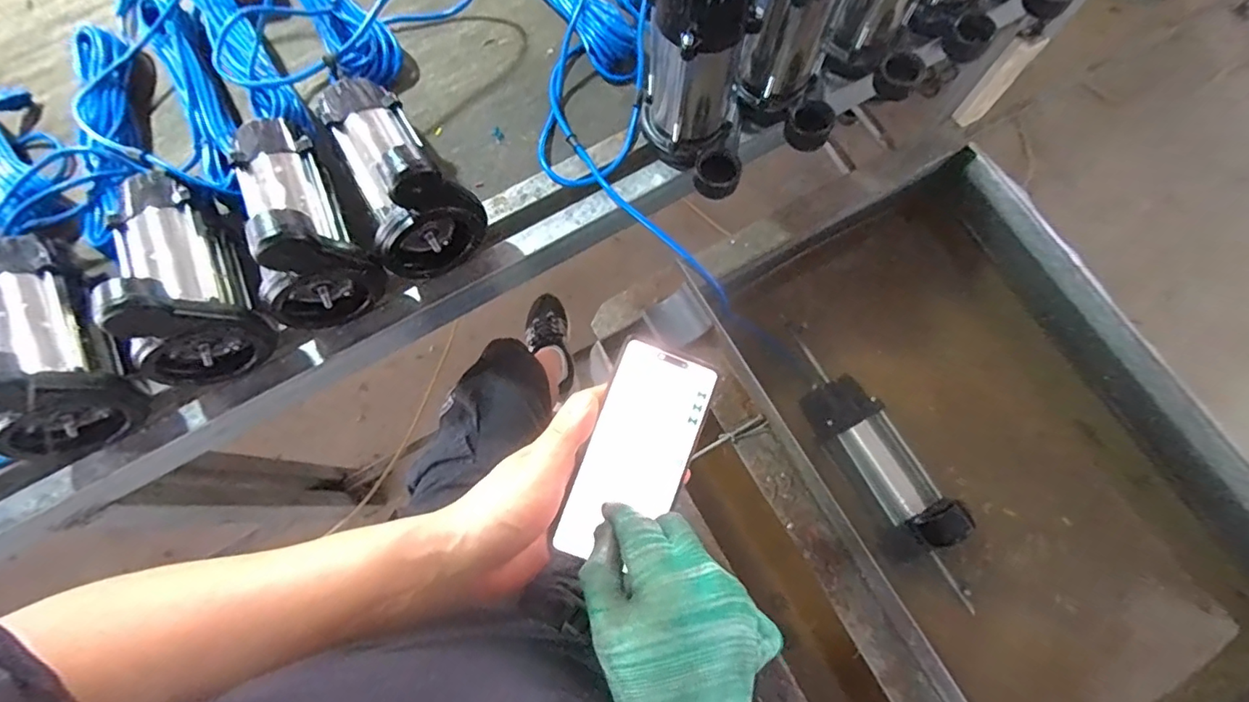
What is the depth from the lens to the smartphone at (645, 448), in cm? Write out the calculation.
Edge pixels: (661, 348), (581, 559)
Actual size parallel to the image plane: about 16.3 cm
Size in the image = sqrt((661 - 581)^2 + (559 - 348)^2) = 226 px
Focal length: about 540 px
Depth = focal length * actual size / size in the image = 540 * 16.3 / 226 = 38.9 cm
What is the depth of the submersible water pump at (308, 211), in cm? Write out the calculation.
Edge pixels: (240, 126), (352, 320)
Actual size parallel to the image plane: about 24.5 cm
Size in the image = sqrt((352 - 240)^2 + (320 - 126)^2) = 224 px
Depth = focal length * actual size / size in the image = 540 * 24.5 / 224 = 59.1 cm
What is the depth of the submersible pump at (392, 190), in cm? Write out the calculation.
Edge pixels: (319, 93), (457, 266)
Actual size parallel to the image plane: about 24.8 cm
Size in the image = sqrt((457 - 319)^2 + (266 - 93)^2) = 221 px
Depth = focal length * actual size / size in the image = 540 * 24.8 / 221 = 60.6 cm
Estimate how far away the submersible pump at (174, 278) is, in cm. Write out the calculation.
Edge pixels: (160, 172), (160, 383)
Actual size parallel to the image plane: about 22.8 cm
Size in the image = 383 - 172 = 211 px
Depth = focal length * actual size / size in the image = 540 * 22.8 / 211 = 58.4 cm
